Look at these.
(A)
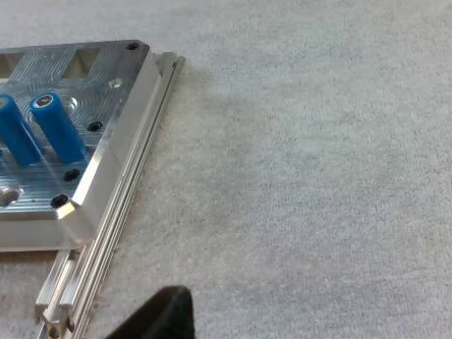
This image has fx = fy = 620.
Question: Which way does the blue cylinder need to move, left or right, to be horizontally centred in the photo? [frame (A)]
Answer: right

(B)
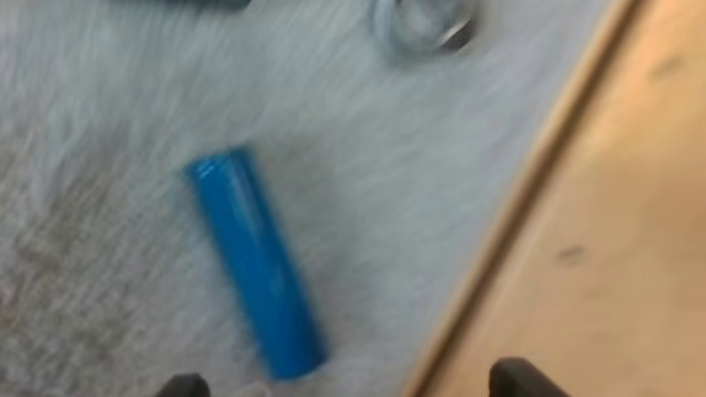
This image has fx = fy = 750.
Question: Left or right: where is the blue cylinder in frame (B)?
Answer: left

